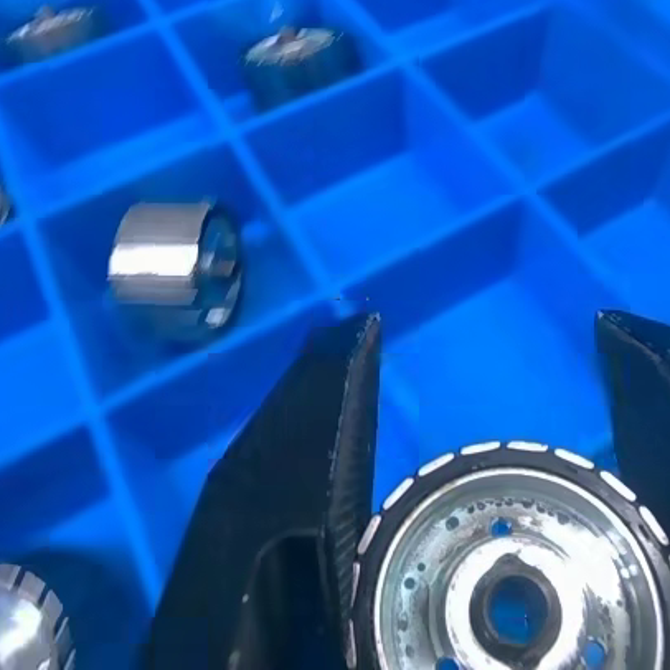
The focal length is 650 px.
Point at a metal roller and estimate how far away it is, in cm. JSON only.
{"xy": [175, 266], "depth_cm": 14.6}
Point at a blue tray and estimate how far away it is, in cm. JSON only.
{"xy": [556, 142], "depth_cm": 20.1}
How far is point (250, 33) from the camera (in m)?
0.206
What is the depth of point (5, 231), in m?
0.151
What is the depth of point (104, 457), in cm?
11.9
